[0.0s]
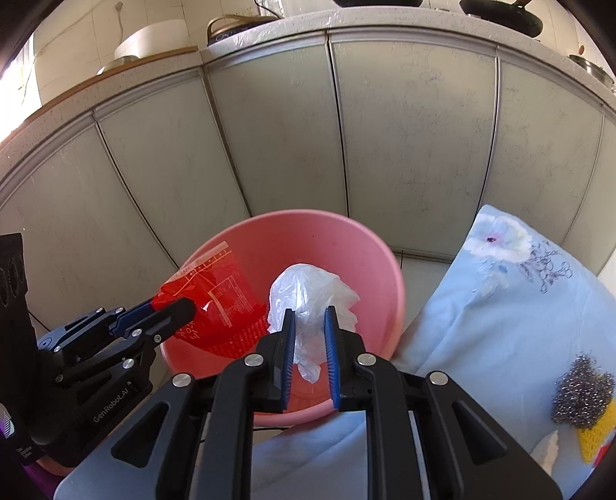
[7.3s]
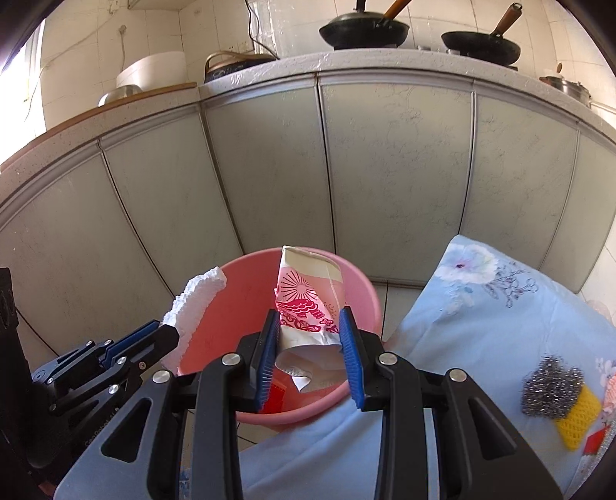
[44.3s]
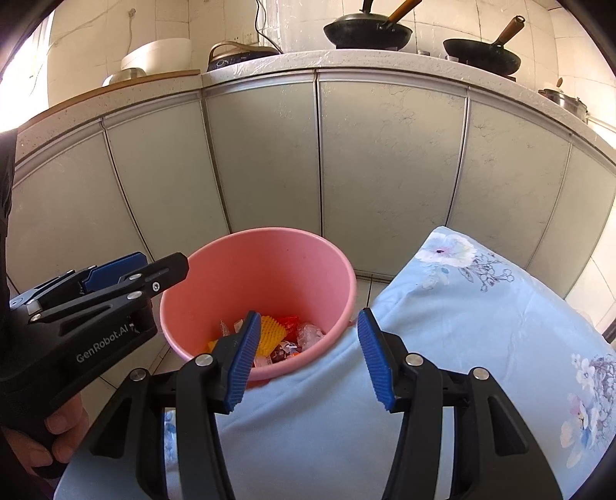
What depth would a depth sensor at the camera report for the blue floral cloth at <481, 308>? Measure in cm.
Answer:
21.2
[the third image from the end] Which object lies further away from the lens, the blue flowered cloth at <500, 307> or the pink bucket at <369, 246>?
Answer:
pink bucket
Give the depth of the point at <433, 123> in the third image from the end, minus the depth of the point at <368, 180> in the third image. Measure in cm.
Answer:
-19.9
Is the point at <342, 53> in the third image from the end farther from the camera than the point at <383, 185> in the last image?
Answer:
no
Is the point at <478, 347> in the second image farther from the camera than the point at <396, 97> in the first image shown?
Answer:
no
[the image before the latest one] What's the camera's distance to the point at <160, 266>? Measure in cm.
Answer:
56.1
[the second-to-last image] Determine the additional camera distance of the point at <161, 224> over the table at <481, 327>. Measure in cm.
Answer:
36.9
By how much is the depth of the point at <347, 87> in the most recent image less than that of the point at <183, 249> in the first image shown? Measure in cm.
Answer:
11.9
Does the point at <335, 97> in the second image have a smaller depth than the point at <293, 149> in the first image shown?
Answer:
yes
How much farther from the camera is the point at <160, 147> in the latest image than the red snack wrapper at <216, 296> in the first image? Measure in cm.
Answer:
35.0
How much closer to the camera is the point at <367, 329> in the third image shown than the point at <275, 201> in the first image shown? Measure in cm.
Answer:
71.4
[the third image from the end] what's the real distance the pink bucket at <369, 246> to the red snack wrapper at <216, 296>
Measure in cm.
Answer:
14.8
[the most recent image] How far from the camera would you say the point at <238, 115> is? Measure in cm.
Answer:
62.4
